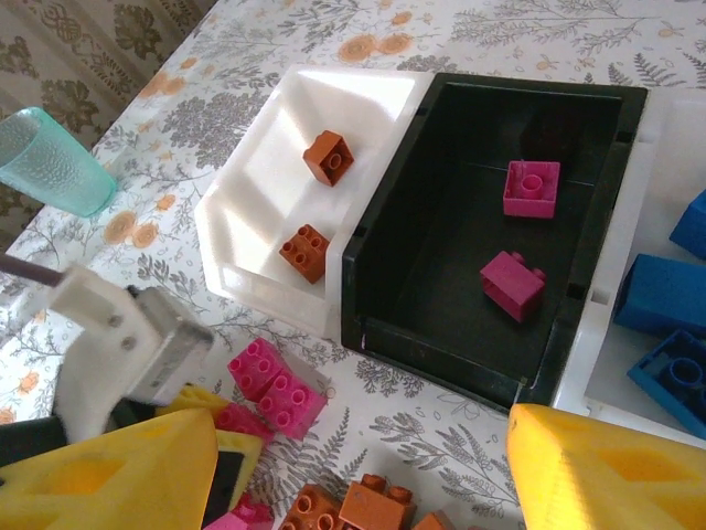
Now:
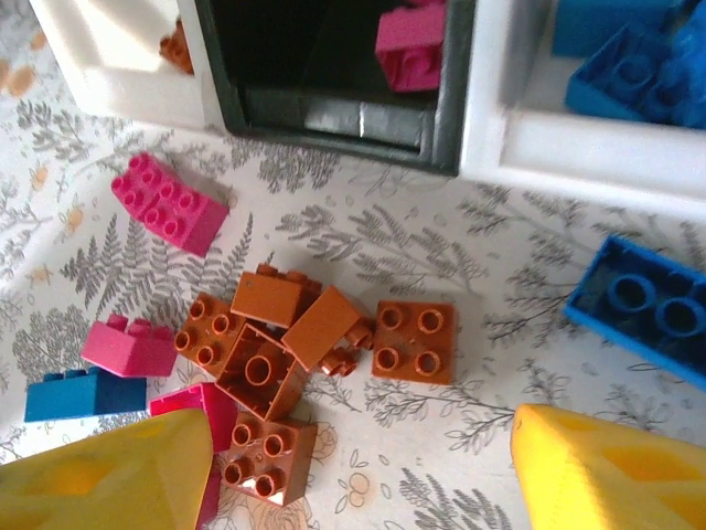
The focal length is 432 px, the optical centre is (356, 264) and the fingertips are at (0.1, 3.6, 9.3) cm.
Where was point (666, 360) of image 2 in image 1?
out of view
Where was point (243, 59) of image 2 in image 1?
[366, 297]
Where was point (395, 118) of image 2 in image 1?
[493, 378]
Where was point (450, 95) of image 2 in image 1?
[545, 374]
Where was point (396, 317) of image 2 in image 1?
out of view
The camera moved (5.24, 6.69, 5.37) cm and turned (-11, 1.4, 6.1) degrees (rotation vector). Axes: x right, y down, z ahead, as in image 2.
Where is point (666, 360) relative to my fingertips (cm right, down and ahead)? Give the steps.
In image 1: out of view, so can't triangulate
Depth: about 13.9 cm
Right of the camera = (x - centre x) * depth / focal length = (666 - 356) * 13.9 / 432 = 10.0 cm
Down from the camera = (y - centre y) * depth / focal length = (360 - 264) * 13.9 / 432 = 3.1 cm
Offset = (right, down, depth) - fingertips = (10.0, 3.1, 13.9) - (0.1, 3.6, 9.3) = (9.9, -0.5, 4.6) cm
Is that point where the fingertips would close? no
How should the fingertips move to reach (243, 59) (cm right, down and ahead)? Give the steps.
In image 1: (366, 297)
Lens distortion: small
Without the rotation = (366, 297) rotated by (11, -1.4, -6.1) degrees = (354, 213)
Disparity in y = 213 - 59 = 154 px
Pixels from centre = 213 - 264 = -51 px
Depth = (focal length * move down - pixels from centre * move ahead) / disparity = (432 * 6.69 - (-51) * 5.37) / 154 = (2890.08 - (-273.87)) / 154 = 3163.95 / 154 = 20.5 cm
Right of the camera = (x - centre x) * depth / focal length = (243 - 356) * 20.5 / 432 = -5.4 cm
Down from the camera = (y - centre y) * depth / focal length = (59 - 264) * 20.5 / 432 = -9.7 cm
Offset = (right, down, depth) - fingertips = (-5.4, -9.7, 20.5) - (0.1, 3.6, 9.3) = (-5.5, -13.3, 11.2) cm
Is that point where the fingertips would close? no
